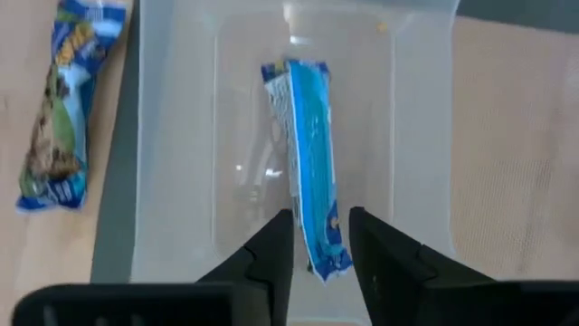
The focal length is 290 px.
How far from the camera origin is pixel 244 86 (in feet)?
0.640

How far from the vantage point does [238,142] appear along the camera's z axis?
195 mm

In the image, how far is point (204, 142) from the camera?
0.195m

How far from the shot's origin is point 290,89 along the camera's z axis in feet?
0.470

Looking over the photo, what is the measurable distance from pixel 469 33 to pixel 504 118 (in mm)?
63

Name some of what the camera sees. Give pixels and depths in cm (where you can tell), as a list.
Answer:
- clear container (172,136)
- bright blue granola bar (308,155): 13.7 cm

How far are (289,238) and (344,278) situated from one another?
12.8cm

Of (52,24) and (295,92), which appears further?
(52,24)

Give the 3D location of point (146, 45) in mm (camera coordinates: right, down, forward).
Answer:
(-98, -81, 194)

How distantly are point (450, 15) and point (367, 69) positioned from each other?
6.9 centimetres

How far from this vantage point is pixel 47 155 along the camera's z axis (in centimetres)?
16.4

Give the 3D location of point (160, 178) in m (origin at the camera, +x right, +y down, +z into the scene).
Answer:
(-0.087, 0.008, 0.194)

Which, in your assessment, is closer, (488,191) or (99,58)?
(99,58)

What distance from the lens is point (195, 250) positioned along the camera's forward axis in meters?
0.194

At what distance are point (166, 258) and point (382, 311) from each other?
0.159 m

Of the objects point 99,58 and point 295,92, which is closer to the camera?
point 295,92

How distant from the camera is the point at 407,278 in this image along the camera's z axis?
0.064 m

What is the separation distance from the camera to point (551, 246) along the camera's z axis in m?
0.199
